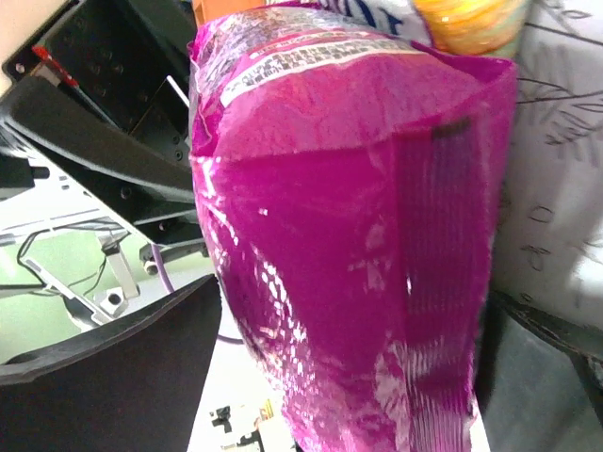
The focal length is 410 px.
Taking depth into account, point (478, 174) and point (158, 46) are 7 in apart.
The range from the camera to point (158, 46) is 8 in.
Of point (582, 405) and point (264, 311), the camera is closer to point (582, 405).
The depth at point (549, 201) is 4 in.
The depth at point (478, 174) is 3 in.
The picture puts point (571, 118) at a depth of 3 in.
Seen from the camera, point (459, 267) lies at a depth of 4 in.
